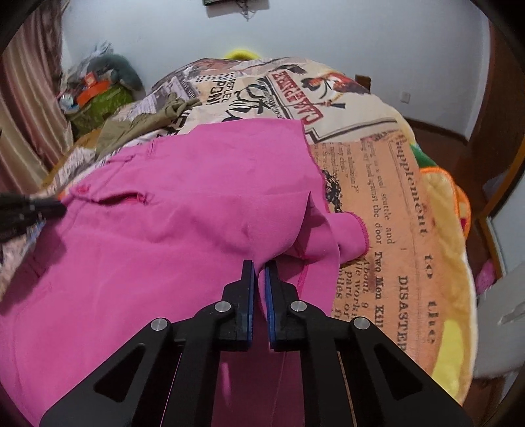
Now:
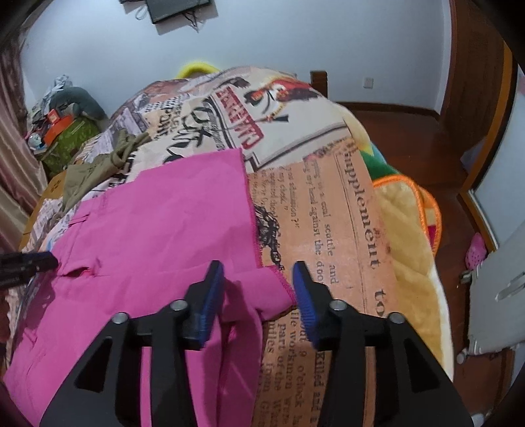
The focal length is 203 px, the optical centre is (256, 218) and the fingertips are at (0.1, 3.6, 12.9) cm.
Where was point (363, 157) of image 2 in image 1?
[411, 148]
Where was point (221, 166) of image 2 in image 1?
[284, 131]
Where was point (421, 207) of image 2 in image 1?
[456, 199]
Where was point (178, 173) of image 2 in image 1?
[238, 130]
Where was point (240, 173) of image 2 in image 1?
[303, 140]
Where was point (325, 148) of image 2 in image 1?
[380, 134]
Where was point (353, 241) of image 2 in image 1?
[406, 211]
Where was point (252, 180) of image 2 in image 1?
[313, 150]
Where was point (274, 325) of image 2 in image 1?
[342, 271]
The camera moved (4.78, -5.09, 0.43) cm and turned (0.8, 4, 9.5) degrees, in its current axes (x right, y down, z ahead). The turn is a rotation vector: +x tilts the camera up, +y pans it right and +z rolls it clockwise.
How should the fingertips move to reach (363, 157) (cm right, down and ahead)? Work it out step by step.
Match in image 1: (411, 148)
Lens distortion: too large to triangulate
Depth by eye ≈ 21.9 cm
Right of the camera ≈ 13.3 cm
Down from the camera ≈ -7.5 cm
From the fingertips = (right, down, depth) - fingertips = (13.3, -7.5, 21.9) - (0.1, 3.6, 12.9) = (13.2, -11.1, 9.0) cm
Would the fingertips close on that exact spot? no
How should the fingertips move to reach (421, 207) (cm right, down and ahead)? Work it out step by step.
Match in image 1: (456, 199)
Lens distortion: too large to triangulate
Depth by eye ≈ 17.6 cm
Right of the camera ≈ 18.9 cm
Down from the camera ≈ -1.3 cm
From the fingertips = (right, down, depth) - fingertips = (18.9, -1.3, 17.6) - (0.1, 3.6, 12.9) = (18.8, -4.9, 4.7) cm
Would the fingertips close on that exact spot? no
